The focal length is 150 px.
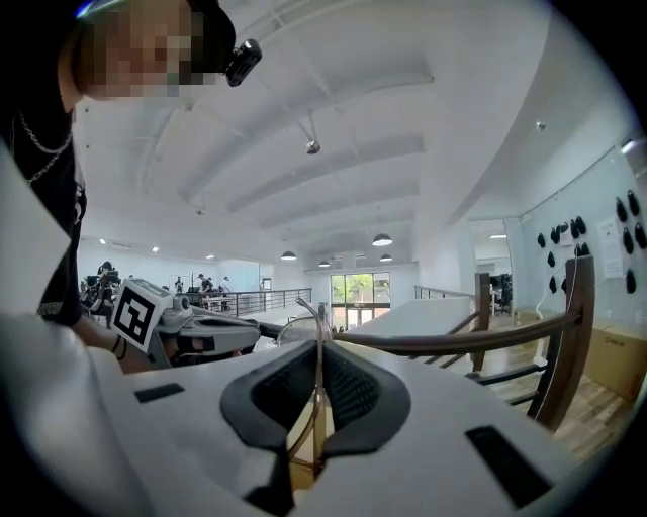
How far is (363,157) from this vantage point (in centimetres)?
266.5

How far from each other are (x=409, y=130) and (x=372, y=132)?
677 mm

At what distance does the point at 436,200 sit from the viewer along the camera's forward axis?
2386 mm

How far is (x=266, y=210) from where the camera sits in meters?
4.621

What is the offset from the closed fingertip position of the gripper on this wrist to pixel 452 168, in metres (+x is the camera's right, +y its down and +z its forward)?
(1.676, -1.284, 1.330)

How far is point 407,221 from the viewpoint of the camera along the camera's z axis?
4.791 metres

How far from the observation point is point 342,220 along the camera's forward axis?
5.259 meters

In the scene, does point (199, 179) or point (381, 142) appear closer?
point (381, 142)

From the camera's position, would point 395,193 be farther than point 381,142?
Yes

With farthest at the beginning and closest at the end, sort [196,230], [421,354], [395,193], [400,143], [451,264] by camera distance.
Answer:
[196,230], [395,193], [451,264], [400,143], [421,354]

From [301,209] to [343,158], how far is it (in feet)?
7.504

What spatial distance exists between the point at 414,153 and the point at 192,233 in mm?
6541

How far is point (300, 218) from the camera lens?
15.694ft

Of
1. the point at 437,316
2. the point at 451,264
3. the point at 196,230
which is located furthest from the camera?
the point at 196,230

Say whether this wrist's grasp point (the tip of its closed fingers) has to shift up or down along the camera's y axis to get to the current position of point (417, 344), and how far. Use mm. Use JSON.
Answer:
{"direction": "down", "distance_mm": 270}

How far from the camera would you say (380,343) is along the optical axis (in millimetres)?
557

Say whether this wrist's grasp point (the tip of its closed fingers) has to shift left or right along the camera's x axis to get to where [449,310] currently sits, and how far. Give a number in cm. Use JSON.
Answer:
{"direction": "right", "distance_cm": 157.1}

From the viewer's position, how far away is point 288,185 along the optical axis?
3.377 metres

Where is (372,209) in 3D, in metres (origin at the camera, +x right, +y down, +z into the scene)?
(1.559, -1.701, 4.583)

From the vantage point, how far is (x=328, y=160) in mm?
2813

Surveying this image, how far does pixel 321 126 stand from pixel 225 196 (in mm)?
3240

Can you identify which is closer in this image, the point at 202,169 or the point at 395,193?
the point at 202,169

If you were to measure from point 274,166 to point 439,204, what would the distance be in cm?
333.6

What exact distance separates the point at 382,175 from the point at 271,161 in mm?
2503

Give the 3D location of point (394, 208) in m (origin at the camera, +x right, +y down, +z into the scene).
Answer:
(2.293, -1.754, 4.501)

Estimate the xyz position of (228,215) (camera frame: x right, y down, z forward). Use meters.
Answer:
(-3.096, -1.555, 4.426)

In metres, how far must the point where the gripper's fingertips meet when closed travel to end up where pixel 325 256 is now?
6.943
